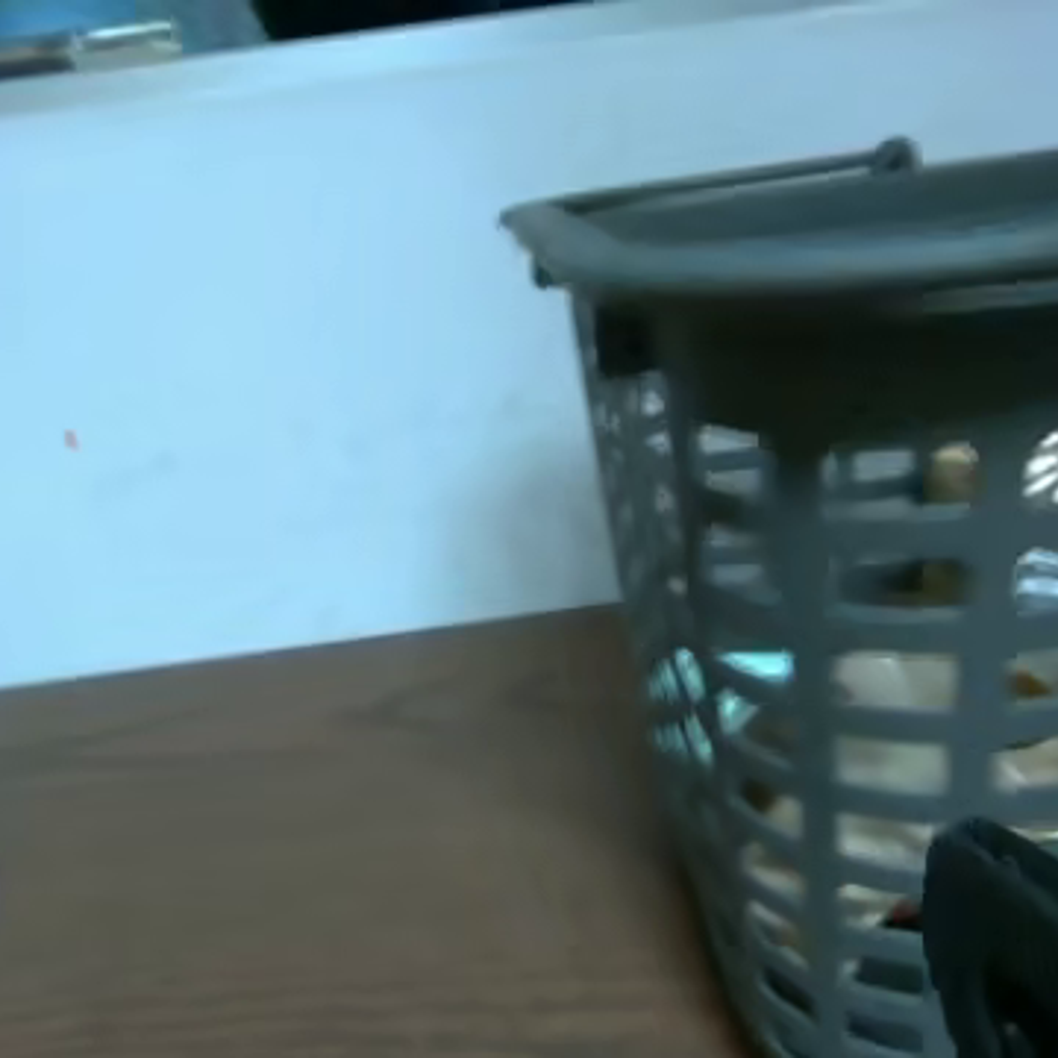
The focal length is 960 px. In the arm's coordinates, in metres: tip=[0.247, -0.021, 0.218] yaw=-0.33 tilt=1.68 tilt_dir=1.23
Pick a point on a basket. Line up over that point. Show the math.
Basket: at (983, 265)
Spot straight below the gripper: below the image
Gap right in the image ~ 0.088 m
Gap up in the image ~ 0.076 m
Image right, in the arm's axes = (cos(yaw), sin(yaw)) = (cos(-0.33), sin(-0.33)) = (0.946, -0.324)
Image up, in the arm's axes = (-sin(yaw), cos(yaw)) = (0.324, 0.946)
Move = gap right * image right + gap up * image up = 0.088 * (0.946, -0.324) + 0.076 * (0.324, 0.946) = (0.108, 0.043) m
Goal = tip + move = (0.247, -0.021) + (0.108, 0.043) = (0.355, 0.022) m
Length of the move = sqrt(0.108**2 + 0.043**2) = 0.116 m
Lined up already (within 0.02 m)? 0.116 >= 0.02, so no
